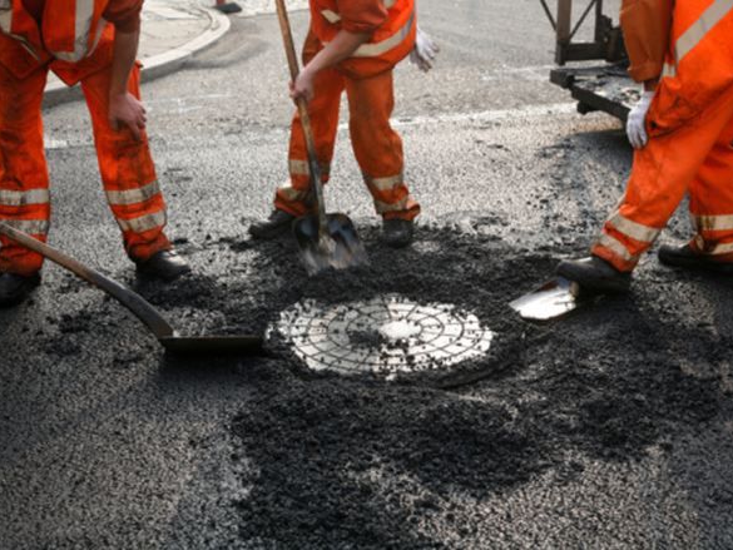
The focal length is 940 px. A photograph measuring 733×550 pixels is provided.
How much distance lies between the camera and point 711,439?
2755 millimetres

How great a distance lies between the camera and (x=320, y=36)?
3952mm

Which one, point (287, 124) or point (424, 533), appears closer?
point (424, 533)

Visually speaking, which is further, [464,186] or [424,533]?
[464,186]

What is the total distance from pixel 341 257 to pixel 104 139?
1.09 metres

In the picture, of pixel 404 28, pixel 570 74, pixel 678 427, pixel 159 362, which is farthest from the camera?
pixel 570 74

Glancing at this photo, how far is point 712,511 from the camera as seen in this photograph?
96.3 inches

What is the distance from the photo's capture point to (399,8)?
3884 mm

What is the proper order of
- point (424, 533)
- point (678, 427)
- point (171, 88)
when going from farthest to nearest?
point (171, 88), point (678, 427), point (424, 533)

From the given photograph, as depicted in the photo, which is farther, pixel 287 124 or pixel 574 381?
pixel 287 124

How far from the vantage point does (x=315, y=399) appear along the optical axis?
2.97m

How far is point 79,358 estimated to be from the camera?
337 cm

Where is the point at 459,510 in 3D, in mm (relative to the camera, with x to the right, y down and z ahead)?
(245, 621, 2473)

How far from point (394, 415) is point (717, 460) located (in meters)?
0.94

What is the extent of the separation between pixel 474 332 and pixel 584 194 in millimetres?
1761

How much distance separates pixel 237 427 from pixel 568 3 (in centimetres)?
440

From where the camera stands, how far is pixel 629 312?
357cm

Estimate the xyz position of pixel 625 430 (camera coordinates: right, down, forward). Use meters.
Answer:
(0.77, 0.46, 2.79)

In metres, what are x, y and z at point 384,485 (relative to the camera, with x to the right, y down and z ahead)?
(0.05, 0.58, 2.57)

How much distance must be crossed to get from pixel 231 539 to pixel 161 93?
5.64 m

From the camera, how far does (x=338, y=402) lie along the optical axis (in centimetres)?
295

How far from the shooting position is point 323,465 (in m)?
2.66

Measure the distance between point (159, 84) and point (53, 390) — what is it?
16.6 feet
